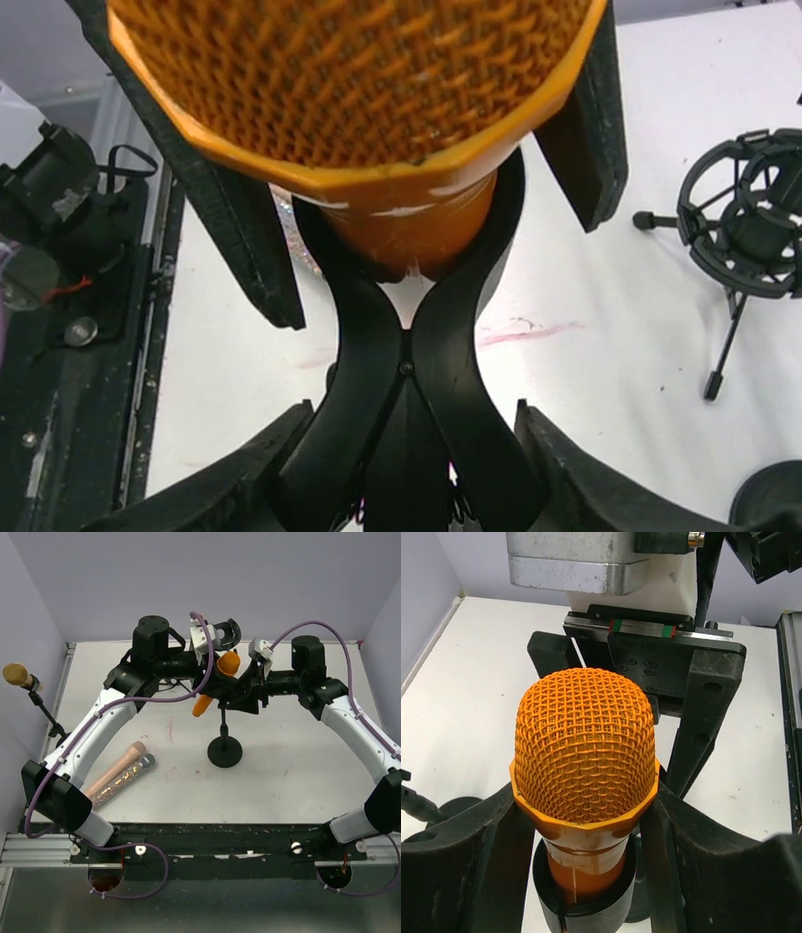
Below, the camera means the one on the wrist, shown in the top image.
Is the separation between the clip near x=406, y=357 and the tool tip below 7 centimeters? Yes
